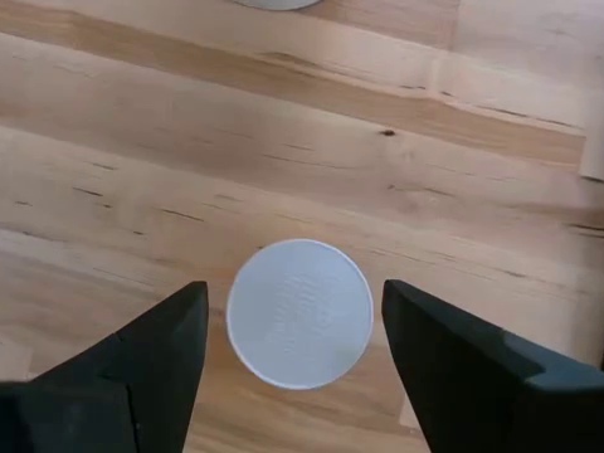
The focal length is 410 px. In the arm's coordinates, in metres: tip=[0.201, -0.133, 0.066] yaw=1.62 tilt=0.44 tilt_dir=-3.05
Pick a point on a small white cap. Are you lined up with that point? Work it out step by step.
Small white cap: pixel (300, 310)
Going straight down, the gripper lands at: (299, 293)
Error right in the picture ≈ 0.000 m
Error up in the picture ≈ -0.005 m
Picture right, in the arm's axes = (cos(yaw), sin(yaw)) = (cos(1.62), sin(1.62)) = (-0.049, 0.999)
Picture up, in the arm's axes = (-sin(yaw), cos(yaw)) = (-0.999, -0.049)
Move = error right · picture right + error up · picture up = 0.000 · (-0.049, 0.999) + (-0.005) · (-0.999, -0.049) = (0.005, 0.000) m
Goal = tip + move = (0.201, -0.133) + (0.005, 0.000) = (0.206, -0.133) m
Distance to move = √(0.005² + 0.000²) = 0.005 m
Lined up (within 0.02 m)? 0.005 < 0.02, so yes
